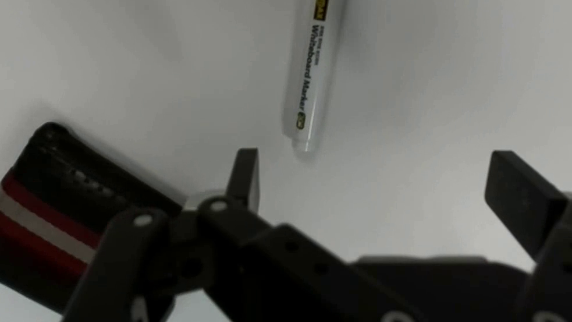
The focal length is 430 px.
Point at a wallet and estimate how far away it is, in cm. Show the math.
Position in the image: (28, 244)
Endpoints: (21, 294), (113, 163)
Span in the image = sqrt((113 - 21)^2 + (294 - 163)^2) = 160 px
True span: about 8.7 cm
Depth = focal length * true span / span in the image = 430 * 8.7 / 160 = 23.4 cm
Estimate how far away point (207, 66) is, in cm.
22.4
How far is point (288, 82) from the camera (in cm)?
22.9
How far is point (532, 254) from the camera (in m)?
0.13
